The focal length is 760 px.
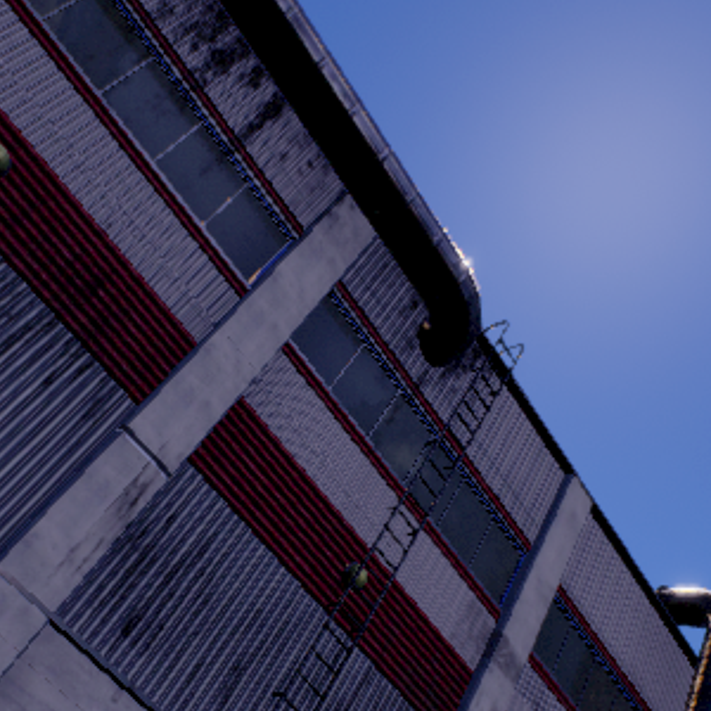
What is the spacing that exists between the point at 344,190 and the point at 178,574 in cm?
769

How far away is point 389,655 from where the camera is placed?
489 inches

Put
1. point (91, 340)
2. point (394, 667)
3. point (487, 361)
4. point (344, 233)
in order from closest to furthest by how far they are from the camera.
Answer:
point (91, 340)
point (394, 667)
point (344, 233)
point (487, 361)

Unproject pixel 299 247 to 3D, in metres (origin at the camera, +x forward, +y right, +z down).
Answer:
(13.24, -0.99, -1.71)

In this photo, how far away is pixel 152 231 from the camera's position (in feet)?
37.9

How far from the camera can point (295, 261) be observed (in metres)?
13.1

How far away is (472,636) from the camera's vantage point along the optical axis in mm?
13972

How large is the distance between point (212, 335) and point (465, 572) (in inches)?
267

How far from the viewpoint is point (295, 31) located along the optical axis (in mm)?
12707

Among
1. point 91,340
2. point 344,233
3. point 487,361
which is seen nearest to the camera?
point 91,340

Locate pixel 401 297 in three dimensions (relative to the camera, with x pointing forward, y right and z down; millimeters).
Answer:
(15081, 828, -998)

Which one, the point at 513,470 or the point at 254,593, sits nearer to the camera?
the point at 254,593

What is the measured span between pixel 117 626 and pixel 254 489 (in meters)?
3.04

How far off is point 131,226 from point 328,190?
4.28 m

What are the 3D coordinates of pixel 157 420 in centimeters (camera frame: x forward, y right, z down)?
(1042, -278, 94)

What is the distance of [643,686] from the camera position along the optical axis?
57.7 feet

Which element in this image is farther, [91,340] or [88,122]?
[88,122]

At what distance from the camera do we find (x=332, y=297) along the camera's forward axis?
547 inches

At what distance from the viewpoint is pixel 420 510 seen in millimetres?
13893

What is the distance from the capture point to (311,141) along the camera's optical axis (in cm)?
1447

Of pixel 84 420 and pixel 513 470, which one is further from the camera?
pixel 513 470

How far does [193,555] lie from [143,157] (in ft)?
19.5

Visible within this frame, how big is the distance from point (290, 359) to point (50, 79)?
5.23 m
